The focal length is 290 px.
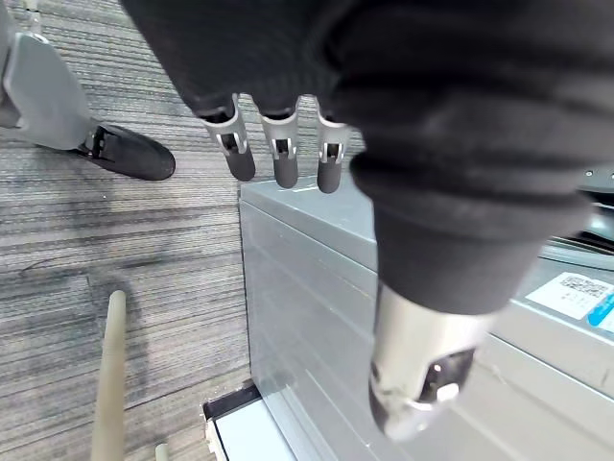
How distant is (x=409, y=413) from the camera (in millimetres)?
68

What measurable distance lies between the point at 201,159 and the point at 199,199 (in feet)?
0.240

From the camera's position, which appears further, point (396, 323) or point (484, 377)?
point (484, 377)

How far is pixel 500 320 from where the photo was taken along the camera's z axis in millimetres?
154

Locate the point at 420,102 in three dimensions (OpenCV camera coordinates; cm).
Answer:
(1.6, -2.0, 4.3)

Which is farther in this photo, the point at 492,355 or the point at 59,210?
the point at 59,210

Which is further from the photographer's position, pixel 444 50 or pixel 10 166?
pixel 10 166

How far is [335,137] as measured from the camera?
0.122m

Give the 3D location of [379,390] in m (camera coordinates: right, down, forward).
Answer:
(0.016, 0.037, 0.071)

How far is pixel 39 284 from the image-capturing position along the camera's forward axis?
0.461 m

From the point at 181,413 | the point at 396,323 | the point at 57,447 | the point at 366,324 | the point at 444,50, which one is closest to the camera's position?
the point at 444,50

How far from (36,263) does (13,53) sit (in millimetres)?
378

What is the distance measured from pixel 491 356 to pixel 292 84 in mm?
172

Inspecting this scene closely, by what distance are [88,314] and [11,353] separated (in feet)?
0.388

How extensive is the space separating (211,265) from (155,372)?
24.5 centimetres

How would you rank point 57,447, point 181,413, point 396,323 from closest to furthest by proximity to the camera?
point 396,323
point 57,447
point 181,413

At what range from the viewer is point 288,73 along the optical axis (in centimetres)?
6.3

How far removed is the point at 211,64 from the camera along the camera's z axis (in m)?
0.065

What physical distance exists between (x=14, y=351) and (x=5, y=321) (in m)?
0.056

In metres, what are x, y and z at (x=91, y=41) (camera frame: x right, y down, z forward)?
(-0.329, -0.291, 0.423)

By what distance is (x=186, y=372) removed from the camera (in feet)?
2.072

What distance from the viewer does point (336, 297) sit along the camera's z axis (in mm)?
299

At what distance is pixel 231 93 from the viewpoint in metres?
0.075
